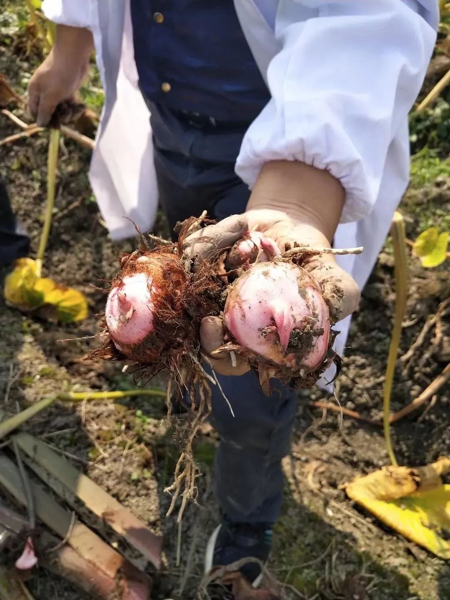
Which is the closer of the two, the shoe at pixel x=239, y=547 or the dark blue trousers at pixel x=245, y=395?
The dark blue trousers
